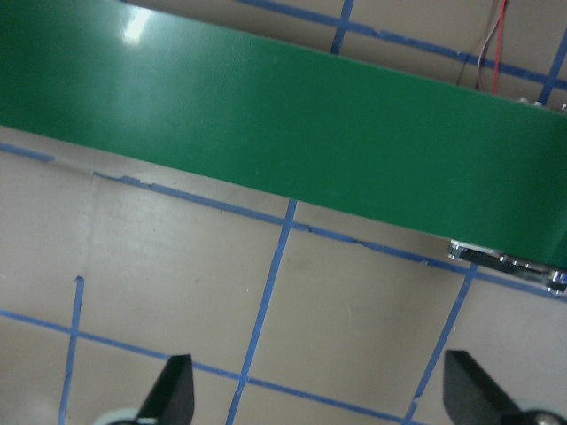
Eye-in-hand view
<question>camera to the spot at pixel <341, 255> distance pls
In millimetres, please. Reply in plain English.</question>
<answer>In camera coordinates, the spot at pixel <341, 255> has a depth of 524mm.</answer>
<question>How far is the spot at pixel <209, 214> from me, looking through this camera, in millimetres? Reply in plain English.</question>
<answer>Measured from the camera, the spot at pixel <209, 214> is 521mm away.</answer>
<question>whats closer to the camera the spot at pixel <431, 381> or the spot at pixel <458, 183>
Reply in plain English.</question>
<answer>Of the spot at pixel <458, 183> and the spot at pixel <431, 381>, the one nearer the lens is the spot at pixel <458, 183>.</answer>
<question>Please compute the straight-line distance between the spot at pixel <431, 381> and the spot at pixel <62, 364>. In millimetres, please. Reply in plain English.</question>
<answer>The spot at pixel <431, 381> and the spot at pixel <62, 364> sit about 527mm from each other.</answer>
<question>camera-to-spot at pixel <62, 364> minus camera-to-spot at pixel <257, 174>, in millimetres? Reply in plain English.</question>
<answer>The range offset of the spot at pixel <62, 364> beyond the spot at pixel <257, 174> is 167mm.</answer>
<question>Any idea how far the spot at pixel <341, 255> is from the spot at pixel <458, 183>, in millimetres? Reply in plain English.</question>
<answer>The spot at pixel <341, 255> and the spot at pixel <458, 183> are 170mm apart.</answer>
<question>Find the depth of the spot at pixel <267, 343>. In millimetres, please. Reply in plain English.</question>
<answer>In this image, the depth of the spot at pixel <267, 343> is roughly 565mm.</answer>
